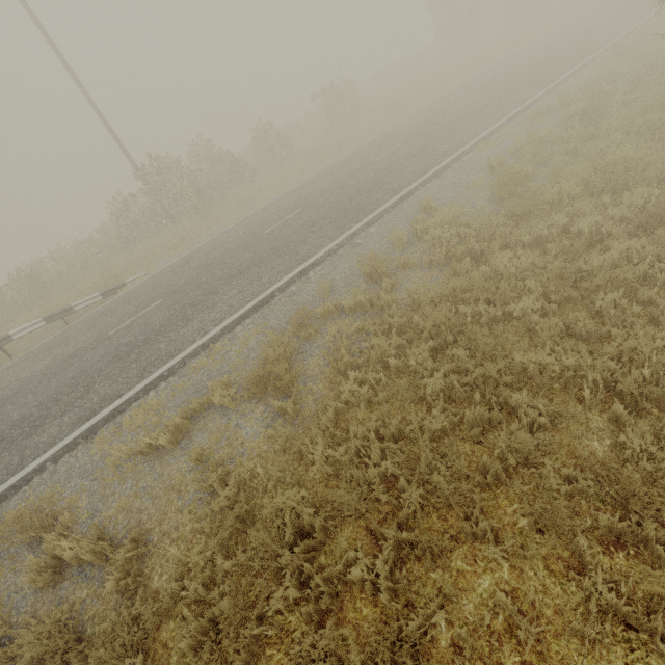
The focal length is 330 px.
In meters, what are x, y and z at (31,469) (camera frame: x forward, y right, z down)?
(6.47, -5.85, 2.66)

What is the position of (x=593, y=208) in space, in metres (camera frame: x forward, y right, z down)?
(6.16, 4.84, -2.30)

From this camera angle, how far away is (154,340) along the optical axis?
859cm

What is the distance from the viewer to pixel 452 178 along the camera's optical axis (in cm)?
1030

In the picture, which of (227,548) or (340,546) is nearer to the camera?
(340,546)

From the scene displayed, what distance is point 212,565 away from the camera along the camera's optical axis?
163 inches

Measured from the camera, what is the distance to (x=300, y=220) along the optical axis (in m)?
11.5

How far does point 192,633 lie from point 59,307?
48.1ft

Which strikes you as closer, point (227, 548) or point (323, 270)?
point (227, 548)

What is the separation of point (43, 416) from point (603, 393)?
10.6m

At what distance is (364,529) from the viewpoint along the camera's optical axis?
390cm

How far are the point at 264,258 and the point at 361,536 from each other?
8157 millimetres

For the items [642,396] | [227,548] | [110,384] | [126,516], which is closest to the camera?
[642,396]

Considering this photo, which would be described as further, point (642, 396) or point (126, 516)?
point (126, 516)

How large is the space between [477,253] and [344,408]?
14.2 feet

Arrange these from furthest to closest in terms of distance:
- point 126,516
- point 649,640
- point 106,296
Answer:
point 106,296
point 126,516
point 649,640

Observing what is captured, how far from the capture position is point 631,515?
2.86 meters

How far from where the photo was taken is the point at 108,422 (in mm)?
6918

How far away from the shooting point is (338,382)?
5629mm

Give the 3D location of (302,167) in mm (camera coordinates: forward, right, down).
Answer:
(18094, -1611, -8962)

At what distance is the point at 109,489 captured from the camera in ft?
18.2

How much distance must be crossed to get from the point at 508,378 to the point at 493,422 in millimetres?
591

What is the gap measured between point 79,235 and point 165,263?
29479 mm
